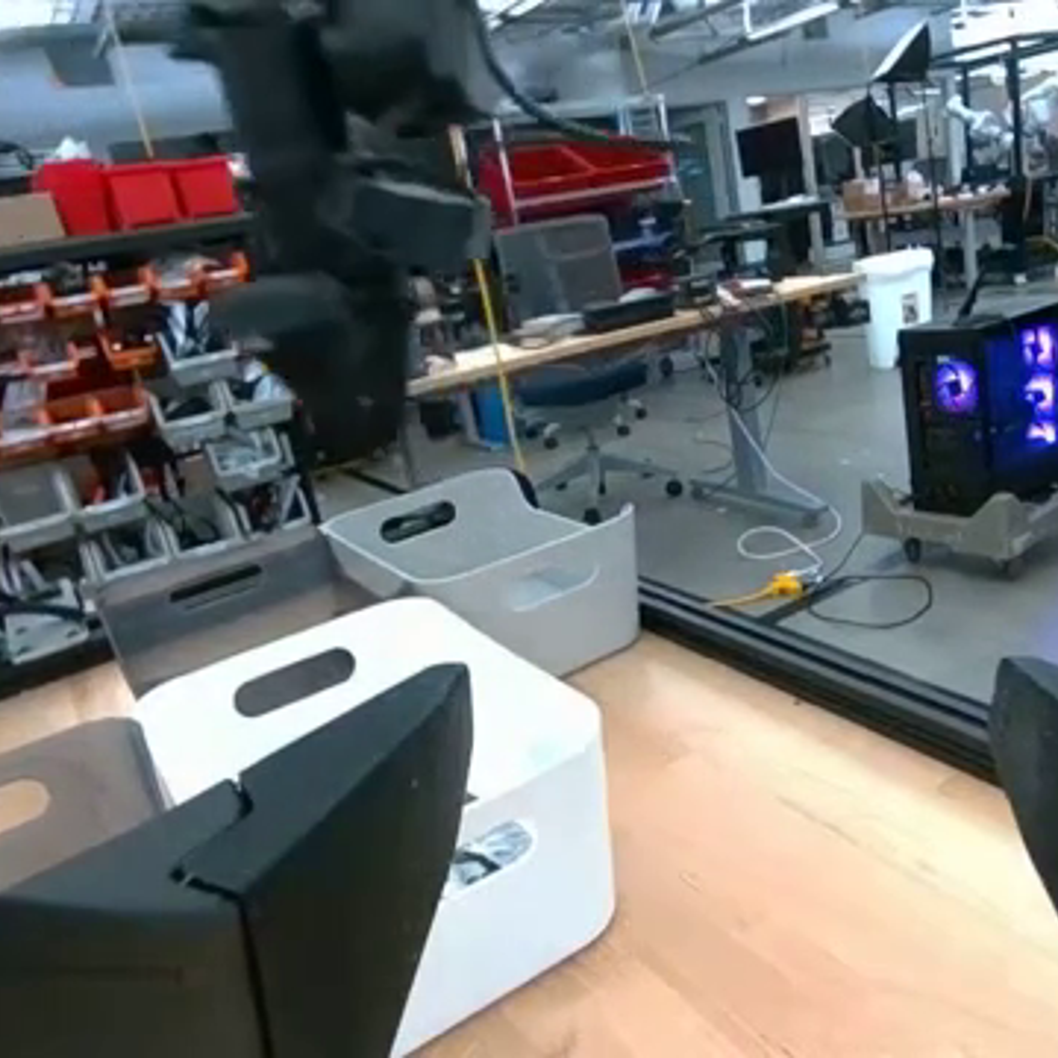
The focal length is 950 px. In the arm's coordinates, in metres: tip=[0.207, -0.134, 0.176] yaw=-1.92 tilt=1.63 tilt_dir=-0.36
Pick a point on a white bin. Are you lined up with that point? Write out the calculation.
White bin: pixel (530, 571)
Where the gripper would land if lowered straight down: below the picture
Error right in the picture ~ -0.089 m
Error up in the picture ~ 0.389 m
Picture right, in the arm's axes = (cos(yaw), sin(yaw)) = (cos(-1.92), sin(-1.92)) = (-0.342, -0.940)
Picture up, in the arm's axes = (-sin(yaw), cos(yaw)) = (0.940, -0.342)
Move = error right * picture right + error up * picture up = -0.089 * (-0.342, -0.940) + 0.389 * (0.940, -0.342) = (0.396, -0.049) m
New position = tip + move = (0.207, -0.134) + (0.396, -0.049) = (0.603, -0.183) m
Length of the move = sqrt(0.396**2 + (-0.049)**2) = 0.399 m
Lined up (within 0.02 m)? 0.399 >= 0.02, so no
